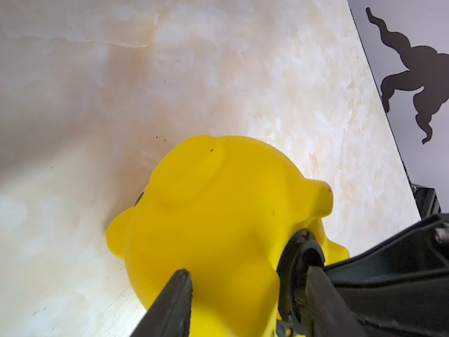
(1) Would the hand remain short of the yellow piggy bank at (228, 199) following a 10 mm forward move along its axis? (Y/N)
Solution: Y
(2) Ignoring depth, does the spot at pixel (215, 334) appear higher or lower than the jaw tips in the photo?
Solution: lower
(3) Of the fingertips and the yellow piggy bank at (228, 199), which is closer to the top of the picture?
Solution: the yellow piggy bank at (228, 199)
